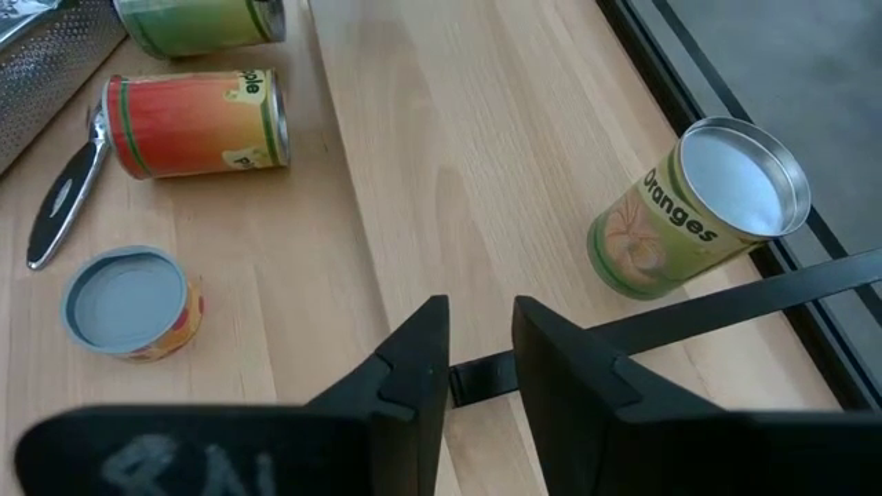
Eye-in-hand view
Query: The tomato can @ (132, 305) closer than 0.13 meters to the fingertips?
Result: no
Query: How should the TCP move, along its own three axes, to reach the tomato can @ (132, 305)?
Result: 0.189 meters to the left; 0.066 meters down; 0.135 meters forward
